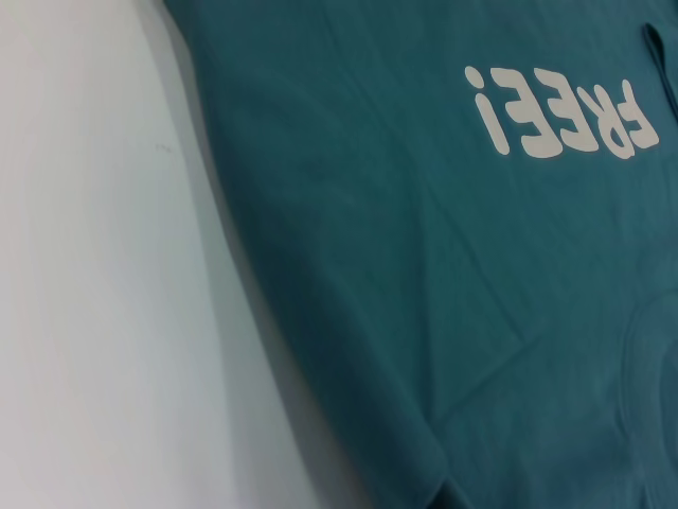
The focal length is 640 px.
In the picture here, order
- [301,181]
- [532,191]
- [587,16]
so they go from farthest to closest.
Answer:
[587,16], [532,191], [301,181]

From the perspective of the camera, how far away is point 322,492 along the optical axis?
0.191m

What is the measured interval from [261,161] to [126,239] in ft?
0.170

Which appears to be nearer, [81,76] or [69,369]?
[69,369]

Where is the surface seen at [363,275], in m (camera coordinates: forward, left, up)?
(0.221, -0.011, -0.006)

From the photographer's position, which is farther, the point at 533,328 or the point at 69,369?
the point at 533,328

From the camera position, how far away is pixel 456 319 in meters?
0.238

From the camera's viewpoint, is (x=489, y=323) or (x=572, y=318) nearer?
(x=489, y=323)

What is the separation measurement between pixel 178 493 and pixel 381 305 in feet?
0.292

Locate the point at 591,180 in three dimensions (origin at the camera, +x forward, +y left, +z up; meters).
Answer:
(0.343, -0.136, 0.041)

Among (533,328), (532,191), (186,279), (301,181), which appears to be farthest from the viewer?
(532,191)

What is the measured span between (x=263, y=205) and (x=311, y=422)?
71mm

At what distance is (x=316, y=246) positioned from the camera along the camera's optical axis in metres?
0.214

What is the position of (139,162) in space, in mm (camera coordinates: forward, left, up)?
(202, 60, 30)

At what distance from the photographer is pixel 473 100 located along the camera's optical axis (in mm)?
309

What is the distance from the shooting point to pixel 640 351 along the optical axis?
30.2cm

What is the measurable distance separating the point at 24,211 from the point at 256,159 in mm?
73

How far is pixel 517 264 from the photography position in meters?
0.275

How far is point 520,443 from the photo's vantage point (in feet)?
0.760

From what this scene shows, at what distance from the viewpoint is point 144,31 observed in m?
0.224

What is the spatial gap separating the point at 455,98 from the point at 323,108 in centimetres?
8.7

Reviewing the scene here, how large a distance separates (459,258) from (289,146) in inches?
3.19

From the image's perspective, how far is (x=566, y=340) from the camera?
0.893 feet
